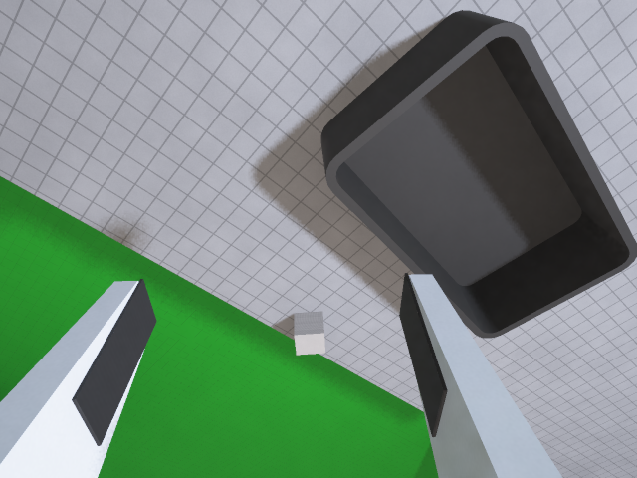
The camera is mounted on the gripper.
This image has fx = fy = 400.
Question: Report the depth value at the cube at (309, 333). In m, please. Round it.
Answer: 0.37 metres

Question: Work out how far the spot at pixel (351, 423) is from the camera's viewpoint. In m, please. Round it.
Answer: 2.11 metres

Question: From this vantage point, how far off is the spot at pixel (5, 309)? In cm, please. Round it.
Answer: 154 centimetres

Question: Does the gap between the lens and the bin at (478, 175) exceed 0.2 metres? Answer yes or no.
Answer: yes

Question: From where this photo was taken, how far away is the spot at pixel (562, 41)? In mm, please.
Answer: 259 millimetres

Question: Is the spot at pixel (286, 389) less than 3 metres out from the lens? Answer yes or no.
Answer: yes

